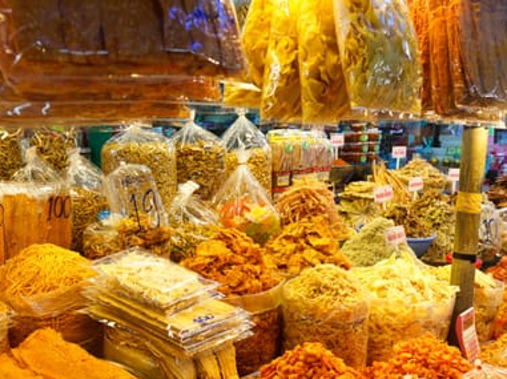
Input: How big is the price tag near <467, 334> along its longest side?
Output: ~0.13 m
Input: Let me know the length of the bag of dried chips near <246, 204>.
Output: ~0.29 m
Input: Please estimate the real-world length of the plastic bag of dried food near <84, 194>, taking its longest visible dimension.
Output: ~0.30 m
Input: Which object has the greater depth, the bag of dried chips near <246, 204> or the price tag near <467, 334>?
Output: the bag of dried chips
